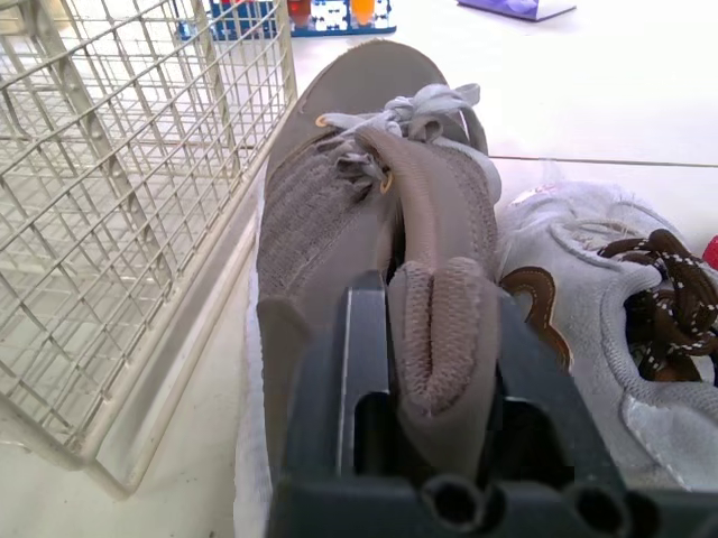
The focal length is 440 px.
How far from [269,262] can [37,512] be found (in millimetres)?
93

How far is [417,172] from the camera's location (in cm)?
10.8

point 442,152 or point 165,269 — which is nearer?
point 442,152

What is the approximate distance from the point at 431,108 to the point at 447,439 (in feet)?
0.35

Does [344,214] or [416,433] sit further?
[344,214]

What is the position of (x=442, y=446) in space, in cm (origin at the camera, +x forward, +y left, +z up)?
(6.1, -1.2, -2.5)

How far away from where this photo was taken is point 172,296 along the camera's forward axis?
0.17m

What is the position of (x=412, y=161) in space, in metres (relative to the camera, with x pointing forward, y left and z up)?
(0.111, -0.013, 0.027)

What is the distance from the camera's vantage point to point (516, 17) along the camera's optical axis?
464mm

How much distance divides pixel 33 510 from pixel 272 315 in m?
0.09

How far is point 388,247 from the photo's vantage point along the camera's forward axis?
97 mm

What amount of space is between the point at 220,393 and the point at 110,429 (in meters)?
0.04

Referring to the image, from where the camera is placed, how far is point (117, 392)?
0.14 meters

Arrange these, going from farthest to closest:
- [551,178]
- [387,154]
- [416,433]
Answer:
[551,178]
[387,154]
[416,433]

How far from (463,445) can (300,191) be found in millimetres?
92

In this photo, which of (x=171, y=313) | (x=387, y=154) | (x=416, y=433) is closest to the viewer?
(x=416, y=433)

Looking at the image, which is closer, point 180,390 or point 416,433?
point 416,433

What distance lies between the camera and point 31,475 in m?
0.12

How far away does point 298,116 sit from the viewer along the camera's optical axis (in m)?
0.16

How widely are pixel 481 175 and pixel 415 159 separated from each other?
2.6 cm

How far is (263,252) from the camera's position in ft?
0.42

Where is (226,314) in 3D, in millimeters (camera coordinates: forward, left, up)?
(166, 51, -17)

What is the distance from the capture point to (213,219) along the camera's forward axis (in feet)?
0.69
